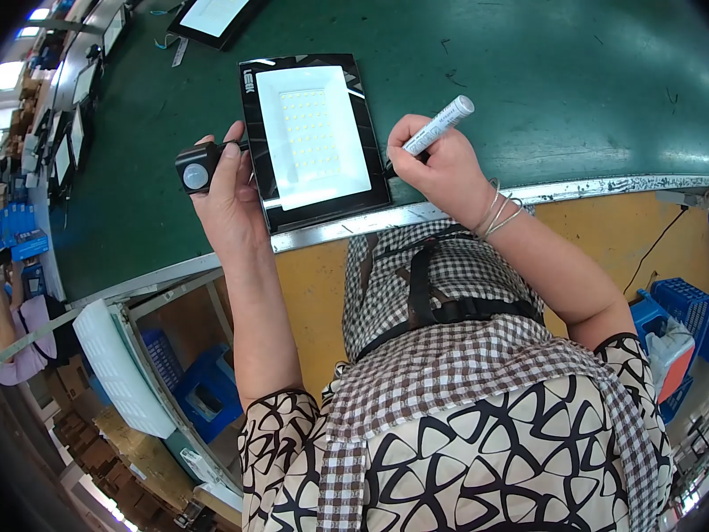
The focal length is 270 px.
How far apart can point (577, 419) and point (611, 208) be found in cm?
135.0

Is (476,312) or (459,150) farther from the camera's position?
(476,312)

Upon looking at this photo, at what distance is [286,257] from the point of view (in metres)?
1.199

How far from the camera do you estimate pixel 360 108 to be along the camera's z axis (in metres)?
0.255

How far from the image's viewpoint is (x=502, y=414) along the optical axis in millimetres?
141

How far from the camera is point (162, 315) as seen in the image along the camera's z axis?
1.653 m

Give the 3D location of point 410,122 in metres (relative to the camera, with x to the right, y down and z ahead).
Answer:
(0.046, -0.122, 0.205)

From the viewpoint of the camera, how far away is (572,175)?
0.244m

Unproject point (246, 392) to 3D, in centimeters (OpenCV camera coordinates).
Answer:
(-13.2, 15.2, 28.5)

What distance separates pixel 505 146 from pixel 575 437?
29.7 centimetres

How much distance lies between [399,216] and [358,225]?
0.156ft

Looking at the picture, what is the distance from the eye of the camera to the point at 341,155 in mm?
267

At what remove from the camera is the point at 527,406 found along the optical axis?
0.136m

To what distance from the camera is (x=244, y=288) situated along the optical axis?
24.0cm

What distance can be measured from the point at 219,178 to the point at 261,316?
0.138m

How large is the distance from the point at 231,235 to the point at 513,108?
33.3 cm

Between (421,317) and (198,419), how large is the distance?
4.451ft

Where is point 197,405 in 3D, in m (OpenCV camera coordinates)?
(-0.795, 0.695, 1.062)

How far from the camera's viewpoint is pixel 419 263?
1.112ft
